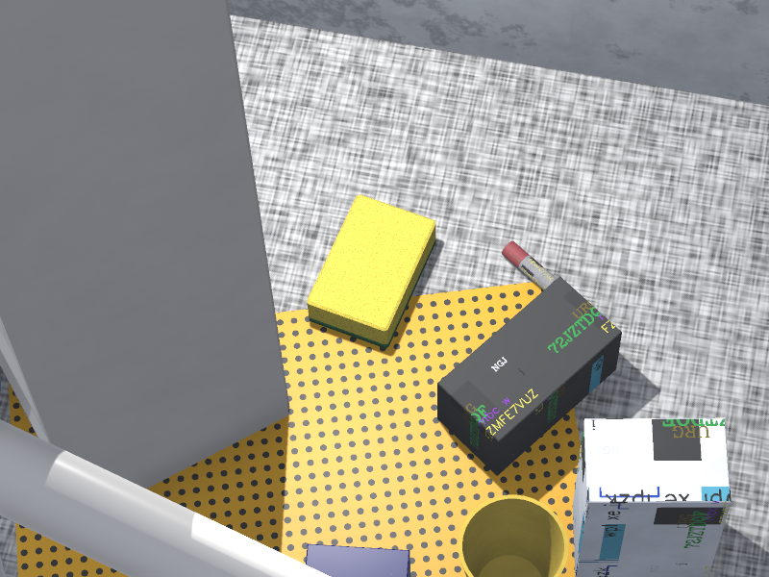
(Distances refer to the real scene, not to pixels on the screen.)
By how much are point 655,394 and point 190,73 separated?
605 millimetres

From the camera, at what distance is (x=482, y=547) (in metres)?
1.671

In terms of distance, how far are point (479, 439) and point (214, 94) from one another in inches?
18.76

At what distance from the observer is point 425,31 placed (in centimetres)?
203.7

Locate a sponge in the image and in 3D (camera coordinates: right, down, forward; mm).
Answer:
(372, 271), at (-9, -13, 1777)

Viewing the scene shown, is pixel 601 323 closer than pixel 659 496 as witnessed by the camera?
No

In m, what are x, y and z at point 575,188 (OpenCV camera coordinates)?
(0.157, -0.082, 1.847)

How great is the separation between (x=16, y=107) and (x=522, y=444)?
619 mm

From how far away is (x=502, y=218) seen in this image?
1.837 meters

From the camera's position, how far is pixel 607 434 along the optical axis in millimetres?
1566

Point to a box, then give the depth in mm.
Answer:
(528, 375), 1695 mm

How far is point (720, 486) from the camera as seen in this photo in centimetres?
154.6

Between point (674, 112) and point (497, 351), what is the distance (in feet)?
0.996

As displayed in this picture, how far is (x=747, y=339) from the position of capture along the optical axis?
178.2 cm

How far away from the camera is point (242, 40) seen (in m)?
1.921

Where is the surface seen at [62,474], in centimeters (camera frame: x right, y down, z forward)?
(-16.3, 9.4, 114.0)

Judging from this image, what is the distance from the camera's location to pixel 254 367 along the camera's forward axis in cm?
165.8

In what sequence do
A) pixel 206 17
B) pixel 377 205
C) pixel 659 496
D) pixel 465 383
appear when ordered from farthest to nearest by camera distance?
pixel 377 205 → pixel 465 383 → pixel 659 496 → pixel 206 17
